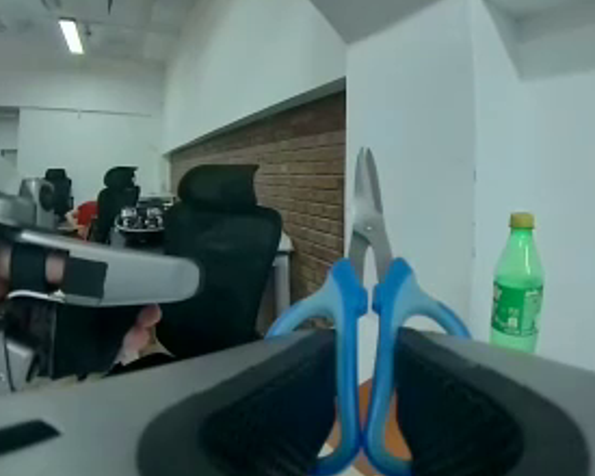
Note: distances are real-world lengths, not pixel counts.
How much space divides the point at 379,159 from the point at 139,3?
398.9 cm

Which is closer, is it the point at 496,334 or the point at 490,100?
the point at 496,334

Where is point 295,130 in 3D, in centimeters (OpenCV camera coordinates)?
(-2.0, -49.3, 146.9)

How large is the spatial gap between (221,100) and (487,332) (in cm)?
202.3

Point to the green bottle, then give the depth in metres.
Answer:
(516, 282), 0.323 metres

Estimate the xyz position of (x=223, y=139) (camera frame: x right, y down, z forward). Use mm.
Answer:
(-581, -736, 2452)

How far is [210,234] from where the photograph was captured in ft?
3.708

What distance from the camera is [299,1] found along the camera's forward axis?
1.095 meters

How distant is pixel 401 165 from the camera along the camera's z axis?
65.7cm

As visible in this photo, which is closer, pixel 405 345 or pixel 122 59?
pixel 405 345

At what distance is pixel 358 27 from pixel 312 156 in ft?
2.263

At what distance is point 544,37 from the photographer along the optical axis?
465mm

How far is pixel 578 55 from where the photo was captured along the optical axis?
414 millimetres

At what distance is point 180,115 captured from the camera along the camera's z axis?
343.2 centimetres

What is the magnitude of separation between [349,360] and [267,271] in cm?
95.1

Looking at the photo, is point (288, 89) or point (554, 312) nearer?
point (554, 312)

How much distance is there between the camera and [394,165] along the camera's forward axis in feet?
2.217

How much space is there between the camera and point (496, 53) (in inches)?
19.08
